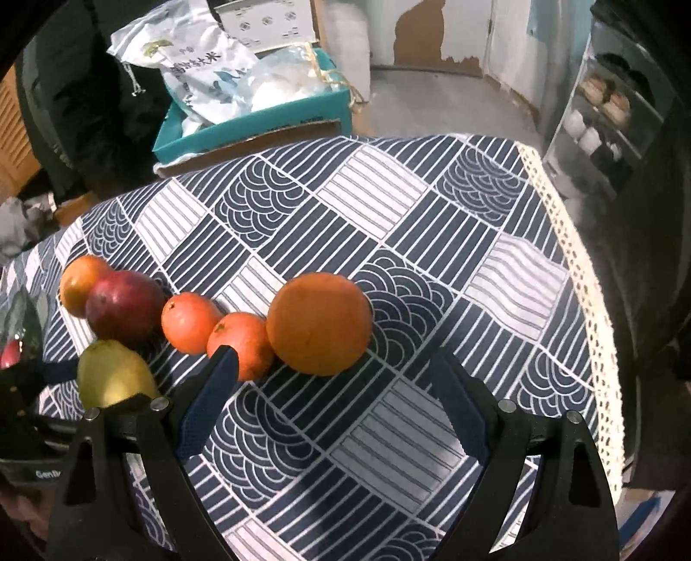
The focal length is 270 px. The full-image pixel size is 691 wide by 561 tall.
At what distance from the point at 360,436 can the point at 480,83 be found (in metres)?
1.734

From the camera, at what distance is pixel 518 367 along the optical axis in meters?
0.145

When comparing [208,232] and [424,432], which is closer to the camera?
[424,432]

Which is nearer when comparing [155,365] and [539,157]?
[155,365]

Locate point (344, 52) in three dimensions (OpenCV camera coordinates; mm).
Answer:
(37, -822, 707)

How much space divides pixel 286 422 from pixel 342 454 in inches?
1.68

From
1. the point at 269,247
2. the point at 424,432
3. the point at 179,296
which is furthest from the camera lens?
the point at 269,247

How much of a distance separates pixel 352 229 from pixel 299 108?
272 mm

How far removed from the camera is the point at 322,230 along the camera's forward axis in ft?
0.707

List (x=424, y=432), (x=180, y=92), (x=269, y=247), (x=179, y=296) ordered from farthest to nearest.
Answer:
1. (x=180, y=92)
2. (x=269, y=247)
3. (x=179, y=296)
4. (x=424, y=432)

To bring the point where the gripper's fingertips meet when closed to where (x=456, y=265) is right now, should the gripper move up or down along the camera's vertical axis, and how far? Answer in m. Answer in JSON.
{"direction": "up", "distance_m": 0.047}

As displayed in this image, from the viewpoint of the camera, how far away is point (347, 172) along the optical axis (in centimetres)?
22.4

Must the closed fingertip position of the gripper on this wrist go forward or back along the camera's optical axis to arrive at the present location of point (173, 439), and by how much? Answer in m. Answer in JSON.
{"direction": "back", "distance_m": 0.073}

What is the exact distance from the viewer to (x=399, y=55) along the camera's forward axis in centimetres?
104.6

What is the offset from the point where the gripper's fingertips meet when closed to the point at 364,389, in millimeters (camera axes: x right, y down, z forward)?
(19, 36, 35)

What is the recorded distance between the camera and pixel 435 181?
217 millimetres

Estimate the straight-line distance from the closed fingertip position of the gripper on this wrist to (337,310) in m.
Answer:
0.022

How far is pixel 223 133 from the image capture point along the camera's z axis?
0.354 metres

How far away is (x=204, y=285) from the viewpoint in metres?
0.210

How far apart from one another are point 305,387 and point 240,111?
1.495ft

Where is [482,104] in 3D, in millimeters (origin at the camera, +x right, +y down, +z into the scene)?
(719, -851, 938)

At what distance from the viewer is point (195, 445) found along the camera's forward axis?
6.5 centimetres

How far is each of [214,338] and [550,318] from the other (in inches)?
9.26

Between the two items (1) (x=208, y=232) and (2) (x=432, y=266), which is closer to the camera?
(2) (x=432, y=266)

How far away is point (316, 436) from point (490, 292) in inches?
6.21

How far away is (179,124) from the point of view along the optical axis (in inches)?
16.72

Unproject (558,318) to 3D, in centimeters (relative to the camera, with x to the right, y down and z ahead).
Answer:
(16.8, 2.9, 14.5)
